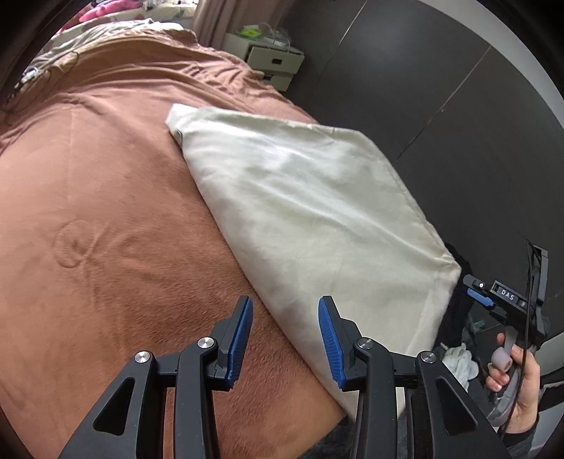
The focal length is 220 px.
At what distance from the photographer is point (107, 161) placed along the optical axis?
0.199 metres

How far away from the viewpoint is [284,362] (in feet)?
0.585

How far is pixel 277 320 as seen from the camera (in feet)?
0.596

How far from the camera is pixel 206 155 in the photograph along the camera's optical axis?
0.675 ft

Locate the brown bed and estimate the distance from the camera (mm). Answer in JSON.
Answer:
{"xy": [105, 219], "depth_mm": 170}

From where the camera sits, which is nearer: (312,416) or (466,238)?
(312,416)

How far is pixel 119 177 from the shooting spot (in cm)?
19.7

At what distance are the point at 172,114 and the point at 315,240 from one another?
0.277m

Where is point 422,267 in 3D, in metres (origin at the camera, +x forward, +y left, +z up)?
(0.259, -0.195, -0.030)

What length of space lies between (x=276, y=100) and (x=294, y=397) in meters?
0.539

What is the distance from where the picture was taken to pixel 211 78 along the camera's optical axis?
376 mm

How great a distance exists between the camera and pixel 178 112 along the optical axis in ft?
0.795

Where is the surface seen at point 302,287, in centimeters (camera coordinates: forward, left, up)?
(17.0, -1.6, -3.2)

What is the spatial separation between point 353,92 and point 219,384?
55.76 inches

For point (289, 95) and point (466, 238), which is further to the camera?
point (289, 95)

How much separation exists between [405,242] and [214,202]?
253 mm

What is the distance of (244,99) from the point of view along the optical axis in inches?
14.49

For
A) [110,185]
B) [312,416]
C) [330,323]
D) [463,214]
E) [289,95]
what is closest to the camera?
[330,323]
